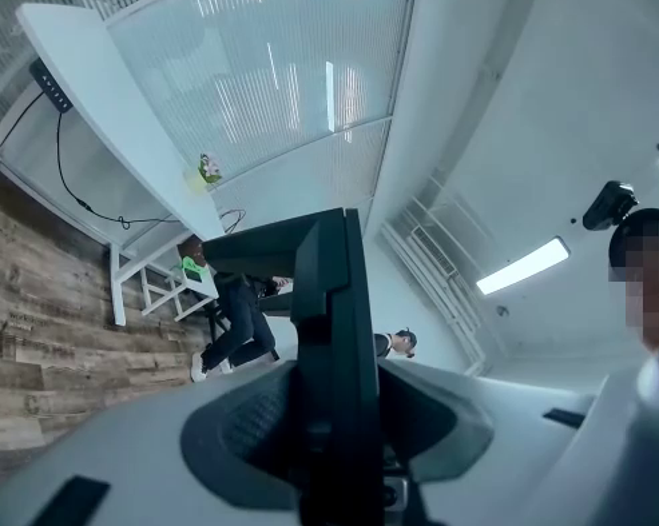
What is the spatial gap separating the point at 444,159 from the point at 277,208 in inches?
94.39

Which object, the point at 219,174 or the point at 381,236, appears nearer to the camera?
the point at 219,174

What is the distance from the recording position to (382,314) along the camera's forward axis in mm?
3161

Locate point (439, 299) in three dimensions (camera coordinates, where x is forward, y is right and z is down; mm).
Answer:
(2912, 1722, 583)

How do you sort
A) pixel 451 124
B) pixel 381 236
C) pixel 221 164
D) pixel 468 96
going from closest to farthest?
pixel 221 164
pixel 468 96
pixel 451 124
pixel 381 236

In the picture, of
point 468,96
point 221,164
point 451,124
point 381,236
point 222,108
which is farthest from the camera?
point 381,236

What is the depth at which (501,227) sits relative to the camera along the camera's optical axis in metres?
2.050

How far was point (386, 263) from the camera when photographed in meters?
3.462

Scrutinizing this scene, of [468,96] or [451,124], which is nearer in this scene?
[468,96]

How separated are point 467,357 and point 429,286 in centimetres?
150.1

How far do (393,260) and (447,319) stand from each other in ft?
4.423

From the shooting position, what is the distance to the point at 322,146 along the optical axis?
1404mm

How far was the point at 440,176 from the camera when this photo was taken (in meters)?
2.630

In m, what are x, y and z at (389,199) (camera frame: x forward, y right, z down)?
(2.750, 0.862, -0.914)

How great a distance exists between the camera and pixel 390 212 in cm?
319.7

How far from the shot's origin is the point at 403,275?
340.3cm

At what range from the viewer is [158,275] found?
4.729 ft

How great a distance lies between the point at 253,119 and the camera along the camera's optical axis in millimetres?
979

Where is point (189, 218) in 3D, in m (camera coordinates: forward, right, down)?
(0.650, -0.517, -0.164)

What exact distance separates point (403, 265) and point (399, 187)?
4.717 feet

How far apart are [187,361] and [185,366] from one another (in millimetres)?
63

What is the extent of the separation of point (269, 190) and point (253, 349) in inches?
54.34

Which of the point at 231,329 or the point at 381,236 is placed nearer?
the point at 231,329
